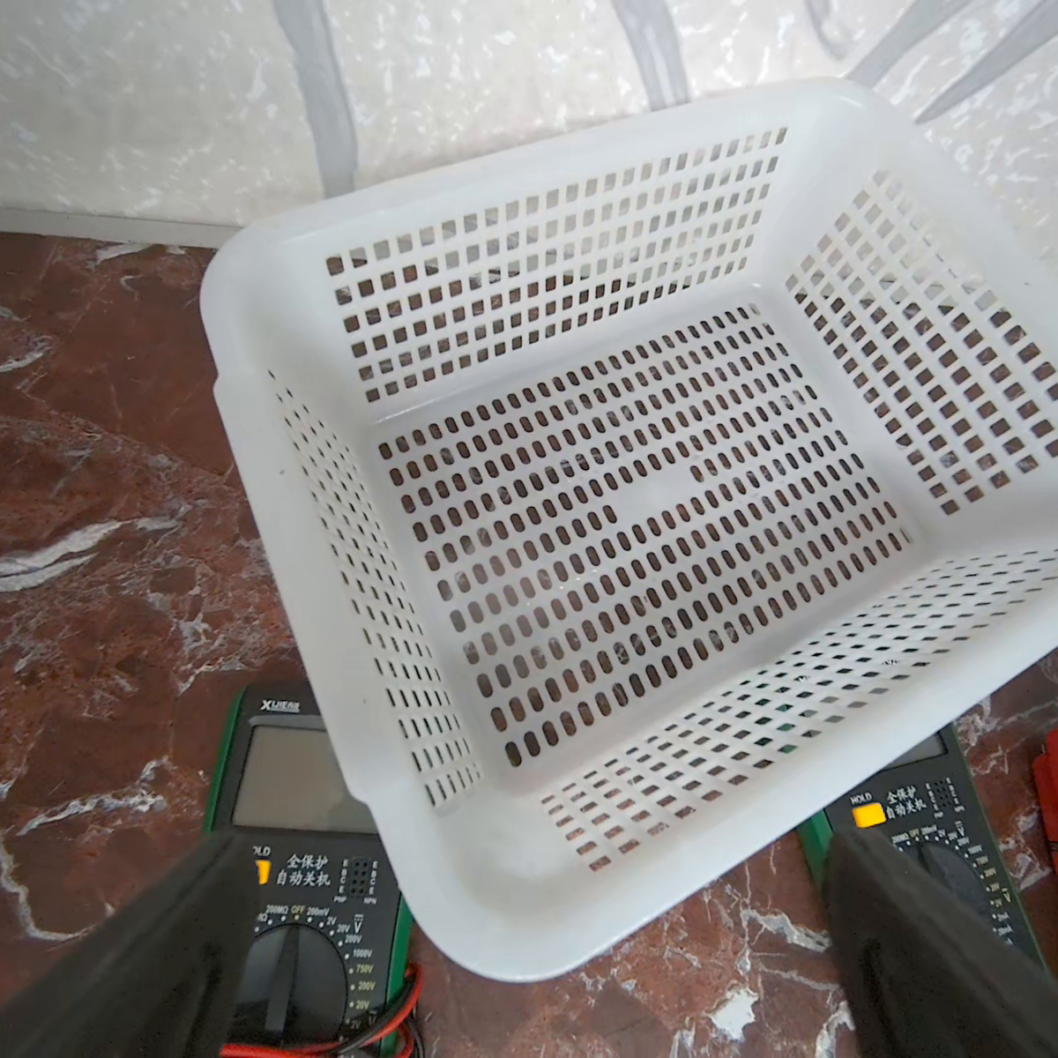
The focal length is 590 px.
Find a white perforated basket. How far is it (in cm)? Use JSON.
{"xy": [704, 460], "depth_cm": 33.3}
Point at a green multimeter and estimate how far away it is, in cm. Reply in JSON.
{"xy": [333, 927], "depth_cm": 21.7}
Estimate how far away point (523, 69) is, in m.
0.310
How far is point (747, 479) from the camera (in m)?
0.333
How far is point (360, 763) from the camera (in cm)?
17.2
